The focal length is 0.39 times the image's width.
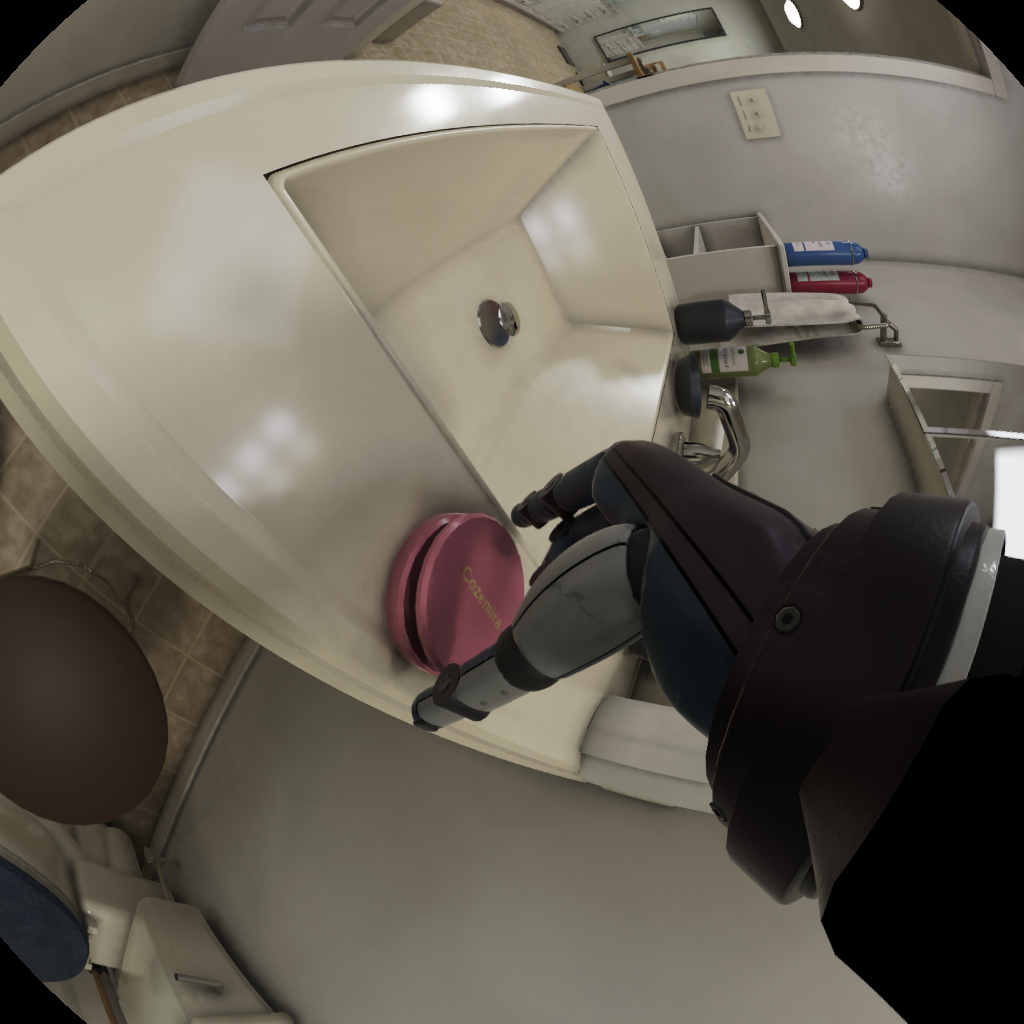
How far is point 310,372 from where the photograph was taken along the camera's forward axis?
11.0 cm

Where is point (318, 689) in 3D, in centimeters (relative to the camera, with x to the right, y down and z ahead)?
(-35.0, 32.1, 61.8)

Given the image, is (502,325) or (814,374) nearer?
(502,325)

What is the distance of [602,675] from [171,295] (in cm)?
35.9

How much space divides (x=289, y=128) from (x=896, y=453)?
0.735 m

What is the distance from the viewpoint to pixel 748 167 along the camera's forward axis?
73.5 centimetres

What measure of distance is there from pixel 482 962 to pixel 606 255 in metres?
0.886

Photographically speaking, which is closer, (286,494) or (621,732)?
(286,494)

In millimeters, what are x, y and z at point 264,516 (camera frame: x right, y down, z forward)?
(-71, 1, 101)

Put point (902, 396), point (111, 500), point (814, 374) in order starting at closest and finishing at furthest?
point (111, 500) → point (902, 396) → point (814, 374)

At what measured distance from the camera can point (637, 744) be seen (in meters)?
0.268

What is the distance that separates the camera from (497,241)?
38.7 centimetres

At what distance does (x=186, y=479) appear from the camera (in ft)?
0.260

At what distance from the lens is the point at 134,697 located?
0.287 meters

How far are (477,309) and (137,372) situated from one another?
1.146 feet

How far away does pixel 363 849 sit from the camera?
38.1 cm

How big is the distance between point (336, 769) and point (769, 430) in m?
0.874

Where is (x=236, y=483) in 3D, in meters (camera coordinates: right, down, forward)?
(-0.076, -0.008, 0.093)

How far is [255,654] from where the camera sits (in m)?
0.768

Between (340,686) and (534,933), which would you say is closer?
(340,686)

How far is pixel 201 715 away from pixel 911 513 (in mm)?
1159

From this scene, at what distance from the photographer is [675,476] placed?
82 millimetres

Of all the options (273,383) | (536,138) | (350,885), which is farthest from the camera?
(350,885)
